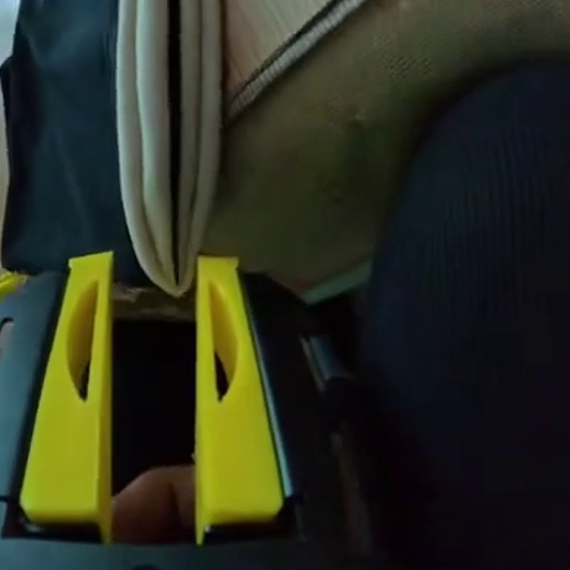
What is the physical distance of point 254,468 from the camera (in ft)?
0.223

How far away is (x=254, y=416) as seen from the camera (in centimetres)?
7.6

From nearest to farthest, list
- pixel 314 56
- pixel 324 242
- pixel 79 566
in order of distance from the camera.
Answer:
pixel 79 566, pixel 314 56, pixel 324 242

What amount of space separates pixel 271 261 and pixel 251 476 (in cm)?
19.7

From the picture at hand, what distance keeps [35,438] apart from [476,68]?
0.589 feet

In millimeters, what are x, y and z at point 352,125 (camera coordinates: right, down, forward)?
(31, -66, 168)

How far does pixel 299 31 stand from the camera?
0.153 metres

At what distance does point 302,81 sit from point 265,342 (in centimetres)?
12.0

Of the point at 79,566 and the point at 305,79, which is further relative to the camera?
the point at 305,79

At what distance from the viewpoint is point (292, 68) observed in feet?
0.525

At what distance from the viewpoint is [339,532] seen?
62mm

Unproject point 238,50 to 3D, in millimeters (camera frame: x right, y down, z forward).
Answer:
(-16, -107, 170)

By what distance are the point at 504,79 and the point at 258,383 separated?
128 millimetres

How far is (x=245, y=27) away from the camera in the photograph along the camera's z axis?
0.166 meters

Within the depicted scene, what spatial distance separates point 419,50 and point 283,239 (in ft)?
0.416

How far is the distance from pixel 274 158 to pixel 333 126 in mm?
32

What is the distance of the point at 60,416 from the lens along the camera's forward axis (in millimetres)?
65

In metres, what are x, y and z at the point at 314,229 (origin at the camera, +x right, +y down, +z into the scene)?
(0.017, -0.031, 0.230)

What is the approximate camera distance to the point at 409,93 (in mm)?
153

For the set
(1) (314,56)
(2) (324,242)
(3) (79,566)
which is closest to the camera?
(3) (79,566)

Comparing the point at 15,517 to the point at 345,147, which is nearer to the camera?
the point at 15,517

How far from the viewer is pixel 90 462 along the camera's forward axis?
6.0 centimetres
